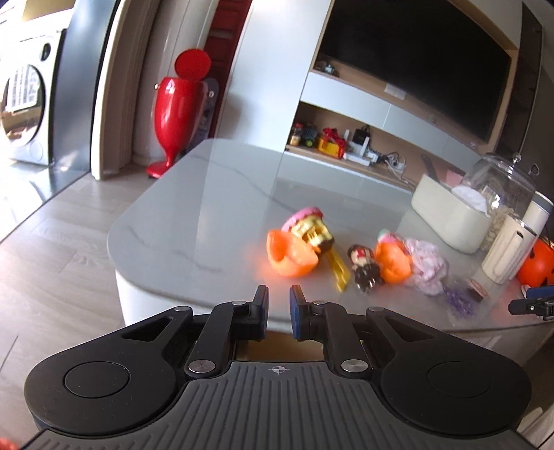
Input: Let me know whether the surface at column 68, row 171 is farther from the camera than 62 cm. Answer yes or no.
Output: Yes
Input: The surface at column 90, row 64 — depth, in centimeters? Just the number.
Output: 82.6
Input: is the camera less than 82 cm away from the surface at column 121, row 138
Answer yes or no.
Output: No
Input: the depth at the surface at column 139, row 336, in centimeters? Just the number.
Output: 7.0
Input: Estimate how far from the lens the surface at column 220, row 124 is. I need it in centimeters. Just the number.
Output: 149.1
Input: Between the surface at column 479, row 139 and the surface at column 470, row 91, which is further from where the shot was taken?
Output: surface at column 479, row 139
